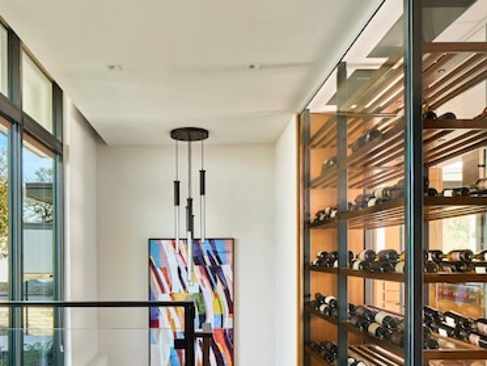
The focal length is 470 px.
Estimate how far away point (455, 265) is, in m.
1.962
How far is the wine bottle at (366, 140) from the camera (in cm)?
258.8
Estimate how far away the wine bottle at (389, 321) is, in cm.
245.9
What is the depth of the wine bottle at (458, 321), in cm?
205.1
